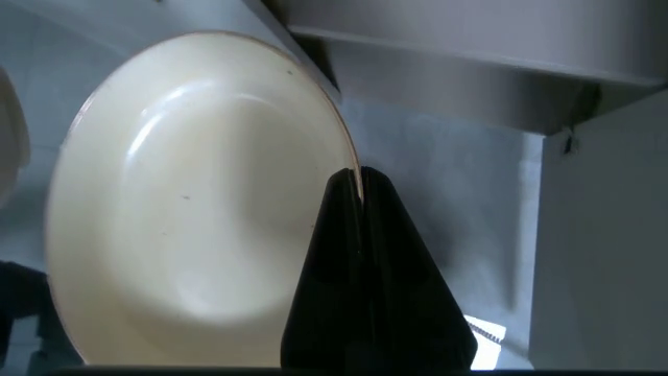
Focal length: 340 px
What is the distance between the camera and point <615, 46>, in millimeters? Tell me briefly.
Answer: Seen from the camera, point <615, 46> lies at a depth of 252 millimetres.
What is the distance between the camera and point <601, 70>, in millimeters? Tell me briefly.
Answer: Seen from the camera, point <601, 70> lies at a depth of 254 millimetres.
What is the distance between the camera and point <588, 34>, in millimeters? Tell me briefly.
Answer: Seen from the camera, point <588, 34> lies at a depth of 255 millimetres.
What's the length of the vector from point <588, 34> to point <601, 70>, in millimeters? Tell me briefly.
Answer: Point <601, 70> lies at a distance from point <588, 34> of about 29 millimetres.
